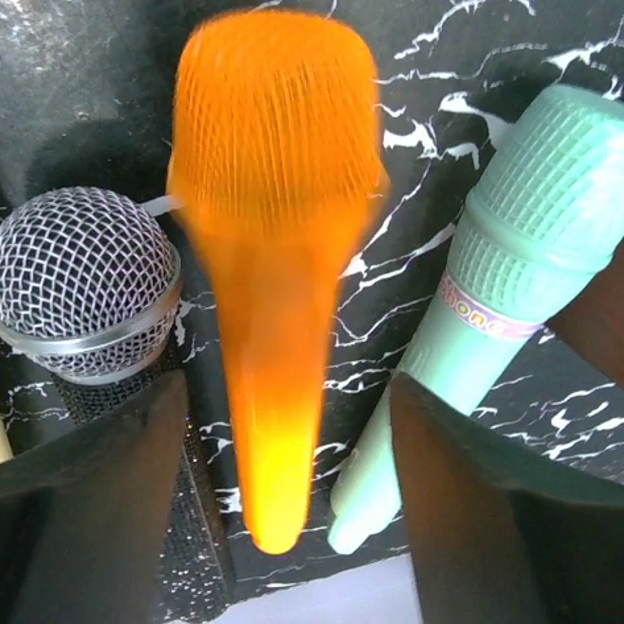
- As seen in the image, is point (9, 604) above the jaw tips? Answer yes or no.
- No.
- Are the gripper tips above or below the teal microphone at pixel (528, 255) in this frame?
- In the frame, the gripper tips are below the teal microphone at pixel (528, 255).
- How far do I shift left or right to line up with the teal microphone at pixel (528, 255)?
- Roughly 0.07 meters to the right for the teal microphone at pixel (528, 255).
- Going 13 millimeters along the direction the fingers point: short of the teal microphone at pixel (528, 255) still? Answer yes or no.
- yes
